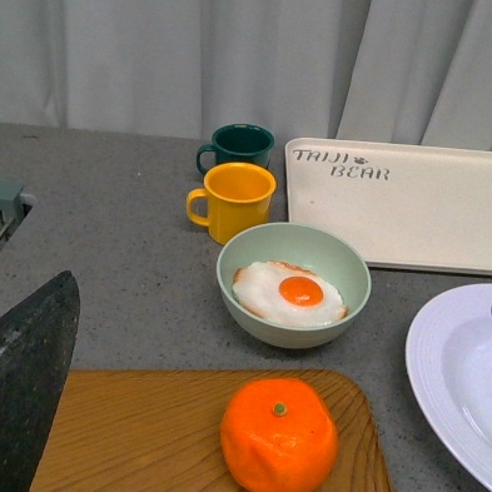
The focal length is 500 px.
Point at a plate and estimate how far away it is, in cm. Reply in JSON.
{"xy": [458, 372], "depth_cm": 40.9}
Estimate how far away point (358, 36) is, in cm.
66.3
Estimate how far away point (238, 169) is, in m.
0.557
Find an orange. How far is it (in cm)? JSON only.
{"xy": [278, 426], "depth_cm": 29.9}
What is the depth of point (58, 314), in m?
0.088
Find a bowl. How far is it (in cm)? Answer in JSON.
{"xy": [306, 247], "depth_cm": 49.1}
